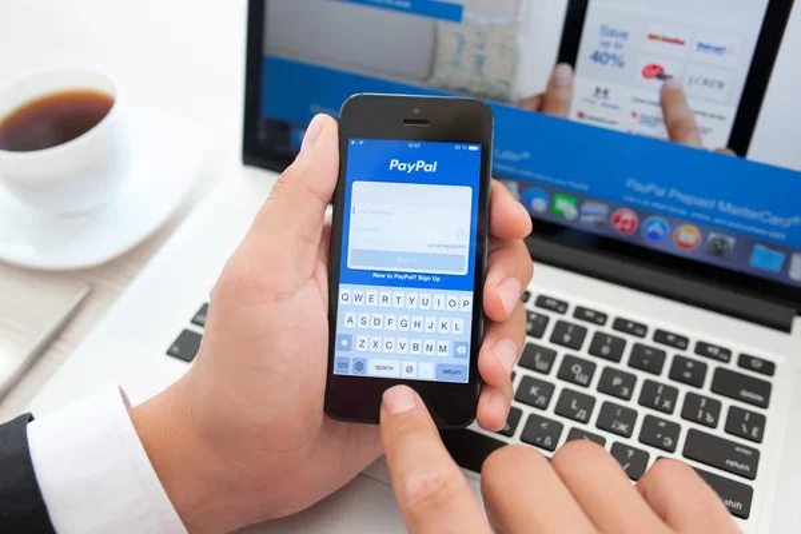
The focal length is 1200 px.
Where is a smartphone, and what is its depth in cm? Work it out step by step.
Pixel: (409, 255)
Endpoints: (377, 421), (419, 98)
Apparent size = √((419 − 377)² + (421 − 98)²) = 326 px
True size ≈ 12.4 cm
Depth = focal length × true size / apparent size = 1200 × 12.4 / 326 = 45.6 cm
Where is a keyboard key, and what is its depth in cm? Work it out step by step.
Pixel: (722, 454)
Endpoints: (686, 441), (758, 466)
Apparent size = √((758 − 686)² + (466 − 441)²) = 76 px
True size ≈ 3.0 cm
Depth = focal length × true size / apparent size = 1200 × 3.0 / 76 = 47.4 cm
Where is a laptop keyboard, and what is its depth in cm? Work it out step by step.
Pixel: (621, 394)
Endpoints: (178, 335), (765, 421)
Apparent size = √((765 − 178)² + (421 − 335)²) = 593 px
True size ≈ 24.3 cm
Depth = focal length × true size / apparent size = 1200 × 24.3 / 593 = 49.2 cm
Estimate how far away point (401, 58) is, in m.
0.532
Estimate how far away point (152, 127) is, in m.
0.602
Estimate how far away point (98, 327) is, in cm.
51.4
